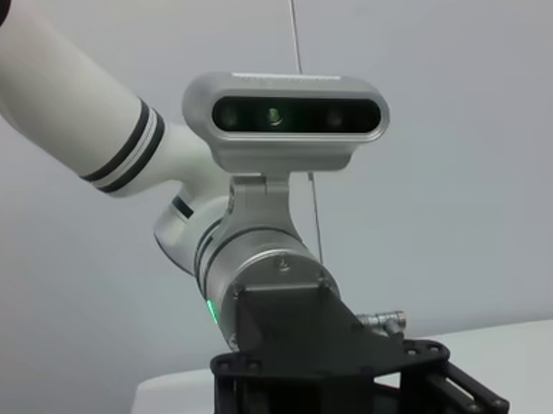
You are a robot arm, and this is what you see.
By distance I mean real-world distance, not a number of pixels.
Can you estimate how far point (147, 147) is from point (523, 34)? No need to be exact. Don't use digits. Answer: forty-seven centimetres
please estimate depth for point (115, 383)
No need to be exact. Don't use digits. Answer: eighty-five centimetres
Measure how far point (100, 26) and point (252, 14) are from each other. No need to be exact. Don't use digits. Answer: fourteen centimetres
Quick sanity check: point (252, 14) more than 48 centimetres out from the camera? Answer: yes
